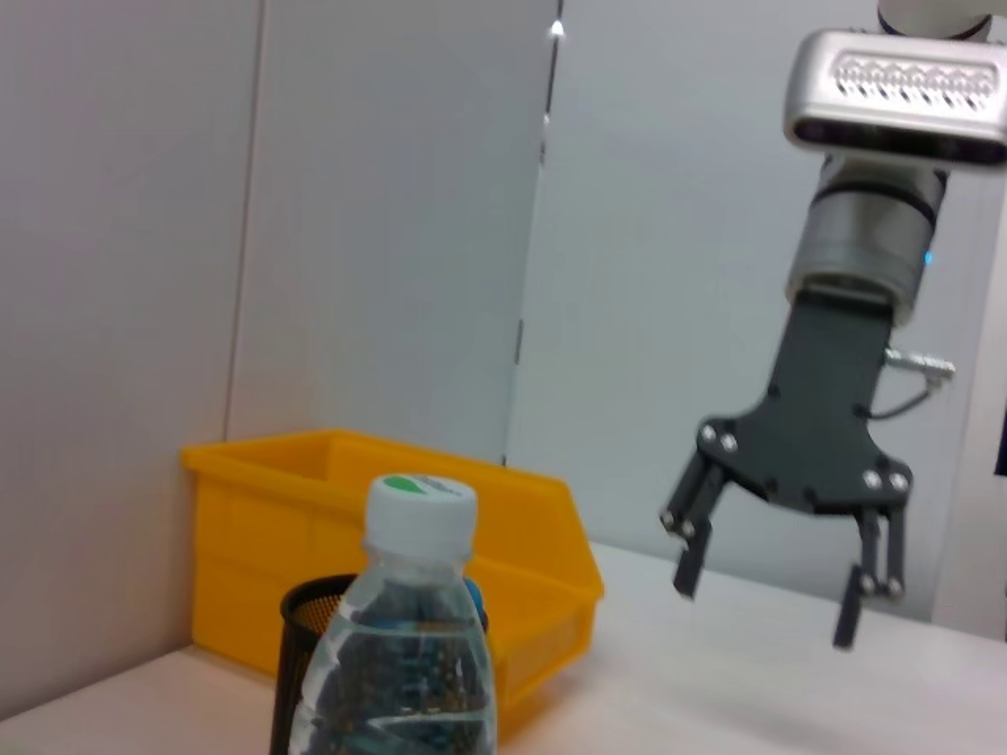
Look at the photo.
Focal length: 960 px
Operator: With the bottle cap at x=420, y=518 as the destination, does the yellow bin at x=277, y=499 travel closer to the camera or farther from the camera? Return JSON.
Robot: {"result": "closer"}
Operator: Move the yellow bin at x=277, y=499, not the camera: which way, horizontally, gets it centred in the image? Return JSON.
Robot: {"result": "right"}
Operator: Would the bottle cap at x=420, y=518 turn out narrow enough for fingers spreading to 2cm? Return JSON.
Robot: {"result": false}
